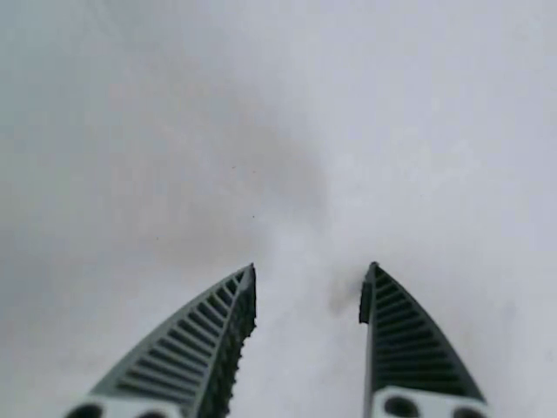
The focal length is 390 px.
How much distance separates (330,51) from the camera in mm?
160

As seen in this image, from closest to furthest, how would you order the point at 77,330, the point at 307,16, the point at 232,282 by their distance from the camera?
the point at 232,282 → the point at 77,330 → the point at 307,16

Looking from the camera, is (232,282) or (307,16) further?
(307,16)

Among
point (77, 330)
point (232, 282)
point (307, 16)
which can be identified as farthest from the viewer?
point (307, 16)

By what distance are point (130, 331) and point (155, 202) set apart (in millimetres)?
47

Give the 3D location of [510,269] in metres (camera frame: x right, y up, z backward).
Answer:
(0.102, -0.026, -0.173)

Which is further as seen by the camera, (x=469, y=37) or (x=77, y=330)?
(x=469, y=37)

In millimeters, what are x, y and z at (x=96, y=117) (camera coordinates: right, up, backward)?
(-65, 33, -142)

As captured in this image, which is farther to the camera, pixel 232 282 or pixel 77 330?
pixel 77 330

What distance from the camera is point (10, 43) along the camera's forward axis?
0.451ft

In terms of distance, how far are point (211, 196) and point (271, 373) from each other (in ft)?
0.233

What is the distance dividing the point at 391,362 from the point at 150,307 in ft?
0.296

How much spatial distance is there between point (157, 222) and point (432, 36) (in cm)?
13.8

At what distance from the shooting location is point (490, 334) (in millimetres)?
170

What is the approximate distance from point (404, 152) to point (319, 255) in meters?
0.056

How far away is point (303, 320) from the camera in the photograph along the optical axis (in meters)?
0.154

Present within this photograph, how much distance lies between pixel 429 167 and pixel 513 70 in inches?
2.43

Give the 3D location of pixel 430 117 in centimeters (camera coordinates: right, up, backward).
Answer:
(6.5, 3.9, -16.8)

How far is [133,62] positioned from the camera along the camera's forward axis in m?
0.145

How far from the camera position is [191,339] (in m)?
0.094

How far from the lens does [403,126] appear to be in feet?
0.542

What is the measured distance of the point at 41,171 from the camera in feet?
0.452

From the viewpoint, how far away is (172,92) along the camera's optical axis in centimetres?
14.8
